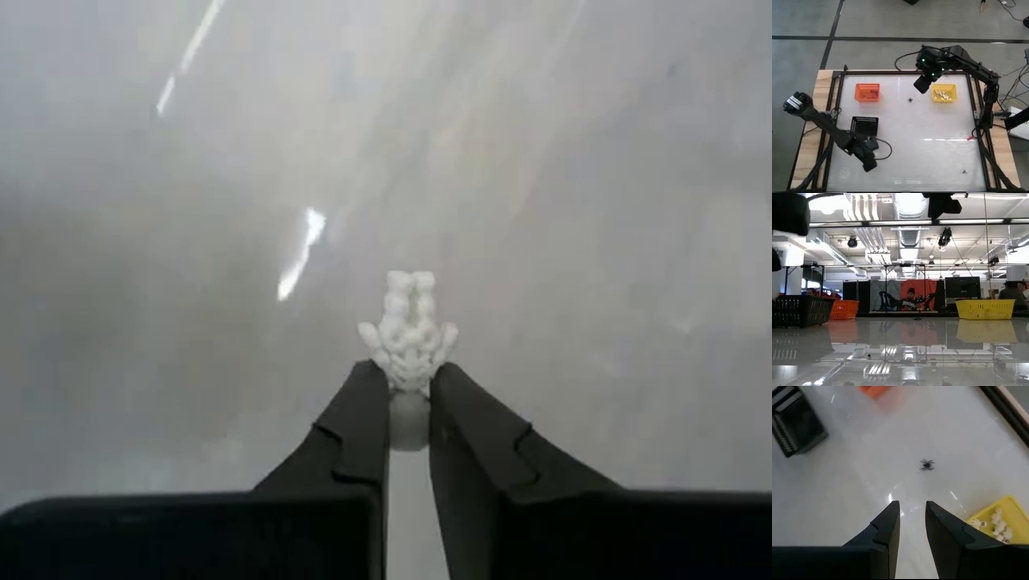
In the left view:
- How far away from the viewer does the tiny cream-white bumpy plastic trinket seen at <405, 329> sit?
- It's roughly 4.0in from the lens.
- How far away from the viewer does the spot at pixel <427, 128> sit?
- It's roughly 6.2in from the lens.
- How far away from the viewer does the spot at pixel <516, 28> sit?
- It's roughly 6.5in from the lens.
